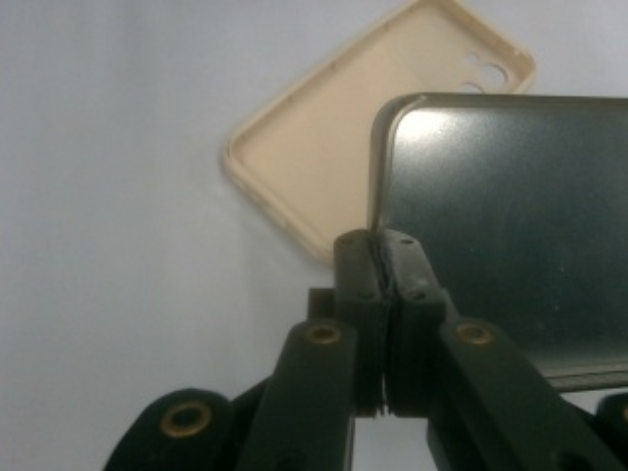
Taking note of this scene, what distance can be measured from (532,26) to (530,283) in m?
0.206

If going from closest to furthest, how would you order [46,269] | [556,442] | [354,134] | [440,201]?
1. [556,442]
2. [440,201]
3. [46,269]
4. [354,134]

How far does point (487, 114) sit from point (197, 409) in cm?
8.7

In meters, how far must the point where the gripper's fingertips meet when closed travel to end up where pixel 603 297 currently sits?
0.073

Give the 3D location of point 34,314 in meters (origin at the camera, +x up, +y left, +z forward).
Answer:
(-0.031, 0.108, 0.169)

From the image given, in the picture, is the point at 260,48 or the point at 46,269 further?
the point at 260,48

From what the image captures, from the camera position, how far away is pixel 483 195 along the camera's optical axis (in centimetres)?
10.7

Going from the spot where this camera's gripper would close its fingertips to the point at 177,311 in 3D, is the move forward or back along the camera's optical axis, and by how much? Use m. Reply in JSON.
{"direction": "forward", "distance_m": 0.062}

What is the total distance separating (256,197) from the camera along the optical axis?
193mm

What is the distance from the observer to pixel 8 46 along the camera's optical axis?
20.8cm

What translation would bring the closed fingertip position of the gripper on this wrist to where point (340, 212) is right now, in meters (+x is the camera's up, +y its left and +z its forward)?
(0.017, 0.002, 0.083)

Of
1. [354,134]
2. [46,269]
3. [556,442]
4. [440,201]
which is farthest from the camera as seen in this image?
[354,134]

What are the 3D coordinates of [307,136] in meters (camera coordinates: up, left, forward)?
(0.048, 0.003, 0.207)

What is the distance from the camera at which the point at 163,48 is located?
0.710 ft

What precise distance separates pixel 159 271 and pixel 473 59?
0.200 m

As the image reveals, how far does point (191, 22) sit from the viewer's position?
0.733ft

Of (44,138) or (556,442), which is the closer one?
(556,442)

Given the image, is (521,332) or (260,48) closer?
(521,332)

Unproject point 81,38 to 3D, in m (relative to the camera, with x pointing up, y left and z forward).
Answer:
(0.097, 0.114, 0.213)

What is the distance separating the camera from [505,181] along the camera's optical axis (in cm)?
10.6

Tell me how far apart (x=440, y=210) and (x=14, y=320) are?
0.163 metres

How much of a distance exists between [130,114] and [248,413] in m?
0.179

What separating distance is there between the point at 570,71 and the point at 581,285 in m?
0.181

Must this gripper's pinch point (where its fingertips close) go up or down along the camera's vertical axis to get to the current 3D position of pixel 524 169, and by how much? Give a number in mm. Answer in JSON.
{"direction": "up", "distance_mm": 23}

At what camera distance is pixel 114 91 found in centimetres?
20.5

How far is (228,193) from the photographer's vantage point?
0.194 metres

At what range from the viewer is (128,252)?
0.181 metres
